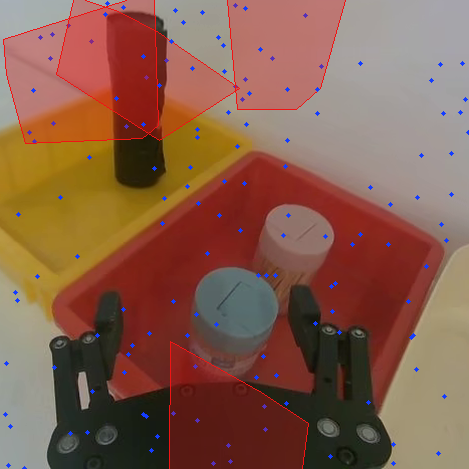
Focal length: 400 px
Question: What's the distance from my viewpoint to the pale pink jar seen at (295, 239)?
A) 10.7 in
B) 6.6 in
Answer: A)

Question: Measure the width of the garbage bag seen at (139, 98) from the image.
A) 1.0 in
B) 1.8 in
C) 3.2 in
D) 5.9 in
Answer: B)

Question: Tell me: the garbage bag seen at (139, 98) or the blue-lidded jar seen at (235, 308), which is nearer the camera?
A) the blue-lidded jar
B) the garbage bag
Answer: A)

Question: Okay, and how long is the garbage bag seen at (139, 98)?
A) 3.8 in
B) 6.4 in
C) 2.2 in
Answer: B)

